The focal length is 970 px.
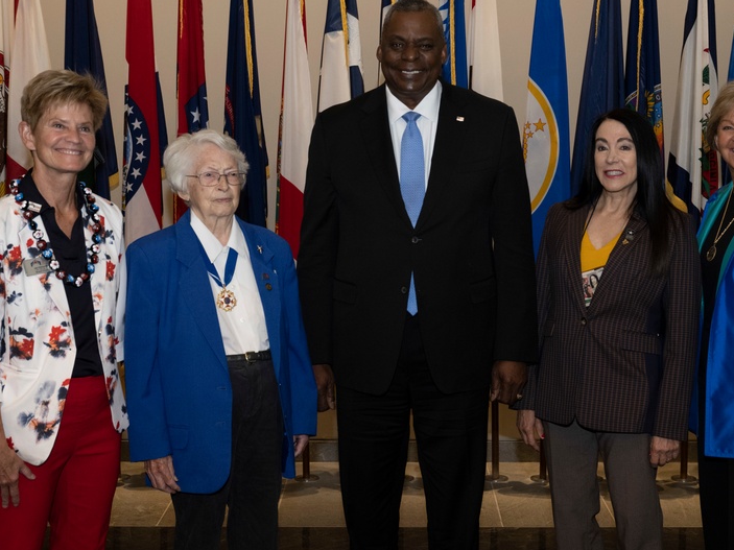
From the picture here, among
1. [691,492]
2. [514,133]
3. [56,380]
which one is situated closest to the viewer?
[56,380]

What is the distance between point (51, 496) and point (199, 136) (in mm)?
977

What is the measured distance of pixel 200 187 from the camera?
8.27ft

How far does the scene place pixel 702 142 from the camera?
4.43 meters

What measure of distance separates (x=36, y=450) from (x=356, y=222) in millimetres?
1022

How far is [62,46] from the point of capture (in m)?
5.21

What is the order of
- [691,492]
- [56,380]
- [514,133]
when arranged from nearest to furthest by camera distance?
[56,380] → [514,133] → [691,492]

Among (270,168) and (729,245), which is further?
(270,168)

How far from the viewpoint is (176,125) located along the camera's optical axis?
16.7 feet

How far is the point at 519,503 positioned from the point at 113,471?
2.42 m

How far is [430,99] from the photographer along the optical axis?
2.78m

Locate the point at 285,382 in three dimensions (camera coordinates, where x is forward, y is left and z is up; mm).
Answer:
(2628, 219, -290)

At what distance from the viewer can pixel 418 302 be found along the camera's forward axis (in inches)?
106

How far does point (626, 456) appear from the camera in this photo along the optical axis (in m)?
2.62

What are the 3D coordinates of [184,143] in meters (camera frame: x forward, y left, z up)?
(2.55, 0.48, 0.34)

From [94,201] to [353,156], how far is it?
0.72 m

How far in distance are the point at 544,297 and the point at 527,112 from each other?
198 centimetres

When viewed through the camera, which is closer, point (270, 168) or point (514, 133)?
point (514, 133)

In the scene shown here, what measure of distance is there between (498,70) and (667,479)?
7.16ft

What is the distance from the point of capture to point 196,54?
4.63 m

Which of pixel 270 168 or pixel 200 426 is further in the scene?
pixel 270 168

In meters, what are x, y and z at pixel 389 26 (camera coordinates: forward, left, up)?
(2.71, -0.06, 0.69)

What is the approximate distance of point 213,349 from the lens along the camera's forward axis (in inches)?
97.7
